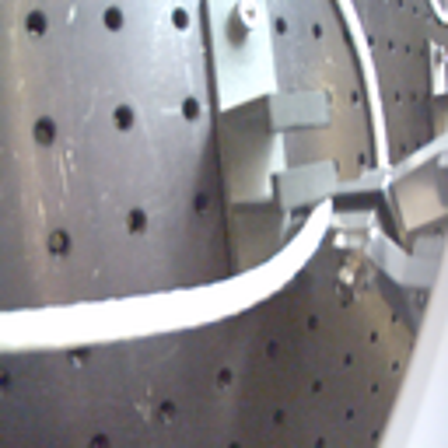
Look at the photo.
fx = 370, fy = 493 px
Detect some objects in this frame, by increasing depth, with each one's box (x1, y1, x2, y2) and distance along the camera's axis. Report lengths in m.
gray metal bracket: [206, 0, 329, 273]; 0.111 m
gray metal bracket: [234, 161, 336, 214]; 0.112 m

